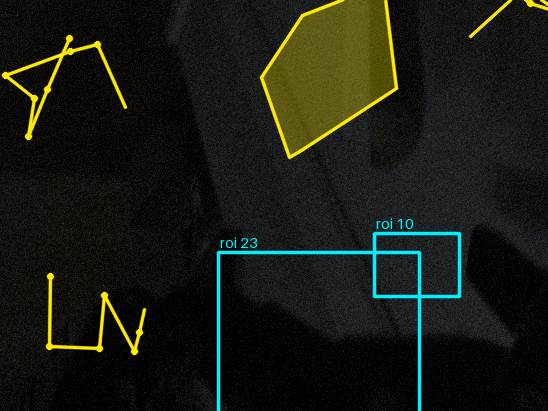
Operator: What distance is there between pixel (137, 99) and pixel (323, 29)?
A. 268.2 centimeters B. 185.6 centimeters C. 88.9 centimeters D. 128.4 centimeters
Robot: C
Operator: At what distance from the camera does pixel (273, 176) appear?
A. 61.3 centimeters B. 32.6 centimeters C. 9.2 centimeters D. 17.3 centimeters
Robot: A
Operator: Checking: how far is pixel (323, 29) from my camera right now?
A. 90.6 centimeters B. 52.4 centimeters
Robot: B
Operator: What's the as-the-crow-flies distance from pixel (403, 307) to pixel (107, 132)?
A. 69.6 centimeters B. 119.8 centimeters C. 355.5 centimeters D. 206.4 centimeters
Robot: B
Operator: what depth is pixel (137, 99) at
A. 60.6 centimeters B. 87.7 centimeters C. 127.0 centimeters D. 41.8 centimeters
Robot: C
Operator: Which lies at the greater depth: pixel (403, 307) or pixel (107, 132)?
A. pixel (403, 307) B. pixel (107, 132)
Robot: B
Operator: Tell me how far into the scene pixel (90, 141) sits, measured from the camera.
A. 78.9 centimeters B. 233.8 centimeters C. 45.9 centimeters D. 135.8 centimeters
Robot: D
